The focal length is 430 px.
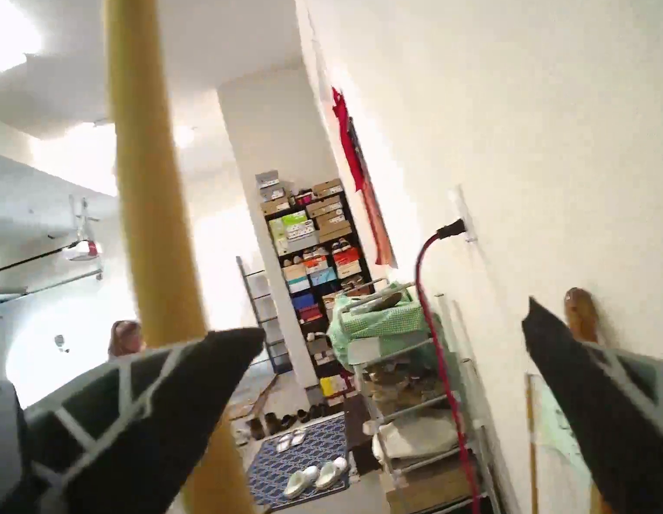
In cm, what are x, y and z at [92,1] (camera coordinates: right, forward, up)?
(-160.2, 255.4, 163.4)

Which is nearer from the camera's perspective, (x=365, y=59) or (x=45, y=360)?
(x=365, y=59)

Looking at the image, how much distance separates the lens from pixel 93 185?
16.038ft

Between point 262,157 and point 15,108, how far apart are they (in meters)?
2.176

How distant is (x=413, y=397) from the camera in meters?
1.289

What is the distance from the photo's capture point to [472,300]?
0.933 m

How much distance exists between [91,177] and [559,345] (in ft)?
18.449

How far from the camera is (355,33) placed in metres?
1.293

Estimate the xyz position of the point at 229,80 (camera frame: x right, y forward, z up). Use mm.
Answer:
(-1020, 4032, 1691)

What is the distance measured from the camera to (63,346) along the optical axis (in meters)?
5.652

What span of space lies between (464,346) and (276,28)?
3253mm

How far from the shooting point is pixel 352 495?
7.394 feet

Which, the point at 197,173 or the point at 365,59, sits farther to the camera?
the point at 197,173

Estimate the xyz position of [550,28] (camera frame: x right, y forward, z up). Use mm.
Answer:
(215, 371, 228)

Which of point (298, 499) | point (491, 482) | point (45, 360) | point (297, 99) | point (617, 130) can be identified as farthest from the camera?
point (45, 360)

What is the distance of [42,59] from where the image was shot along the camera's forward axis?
293.4cm

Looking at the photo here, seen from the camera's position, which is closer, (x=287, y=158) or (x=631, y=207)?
(x=631, y=207)

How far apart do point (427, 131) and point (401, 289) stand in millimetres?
642

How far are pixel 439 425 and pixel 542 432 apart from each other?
0.629m

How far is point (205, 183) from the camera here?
599.8cm

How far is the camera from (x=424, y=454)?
1.250 m

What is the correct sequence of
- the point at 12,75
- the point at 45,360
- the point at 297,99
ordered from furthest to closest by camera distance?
the point at 45,360, the point at 297,99, the point at 12,75

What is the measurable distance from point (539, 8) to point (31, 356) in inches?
275.42
